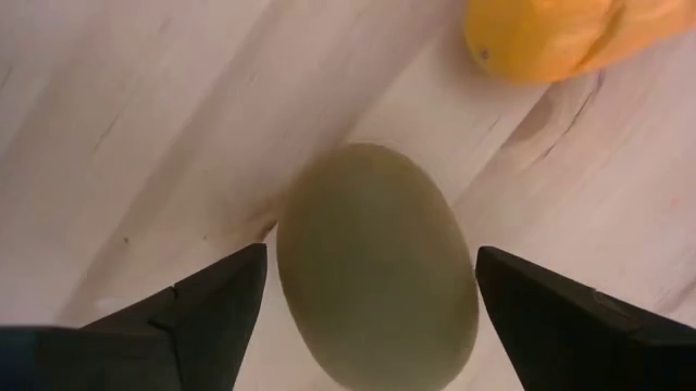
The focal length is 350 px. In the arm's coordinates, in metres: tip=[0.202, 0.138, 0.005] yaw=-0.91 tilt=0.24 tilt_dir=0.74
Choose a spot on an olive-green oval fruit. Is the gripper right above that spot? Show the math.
Olive-green oval fruit: at (375, 262)
Spot straight below the gripper: (378, 257)
Error right in the image ~ -0.002 m
Error up in the image ~ 0.004 m
Image right, in the arm's axes = (cos(yaw), sin(yaw)) = (cos(-0.91), sin(-0.91)) = (0.614, -0.790)
Image up, in the arm's axes = (-sin(yaw), cos(yaw)) = (0.790, 0.614)
Move = error right * image right + error up * image up = -0.002 * (0.614, -0.790) + 0.004 * (0.790, 0.614) = (0.002, 0.004) m
Goal = tip + move = (0.202, 0.138) + (0.002, 0.004) = (0.204, 0.142) m
Distance to move = sqrt(0.002**2 + 0.004**2) = 0.004 m
Lined up (within 0.02 m)? 0.004 < 0.02, so yes
